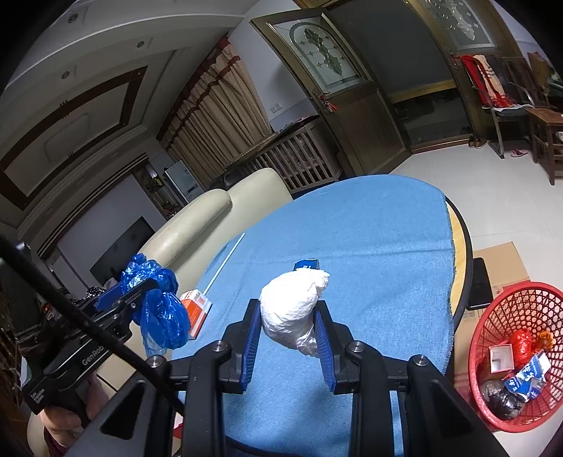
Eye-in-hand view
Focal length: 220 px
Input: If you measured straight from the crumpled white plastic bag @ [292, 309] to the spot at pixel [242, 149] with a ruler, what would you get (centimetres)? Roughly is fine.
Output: Approximately 353 centimetres.
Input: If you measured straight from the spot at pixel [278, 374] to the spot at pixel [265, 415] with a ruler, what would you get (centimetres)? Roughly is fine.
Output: Approximately 7 centimetres.
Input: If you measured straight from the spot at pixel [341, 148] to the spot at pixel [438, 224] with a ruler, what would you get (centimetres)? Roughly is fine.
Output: Approximately 163 centimetres.
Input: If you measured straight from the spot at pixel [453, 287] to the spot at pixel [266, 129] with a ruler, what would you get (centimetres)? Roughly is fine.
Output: Approximately 310 centimetres.
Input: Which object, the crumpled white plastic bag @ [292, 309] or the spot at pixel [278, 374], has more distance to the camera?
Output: The spot at pixel [278, 374].
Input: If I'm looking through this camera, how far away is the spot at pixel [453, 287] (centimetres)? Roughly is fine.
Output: Approximately 24 centimetres.
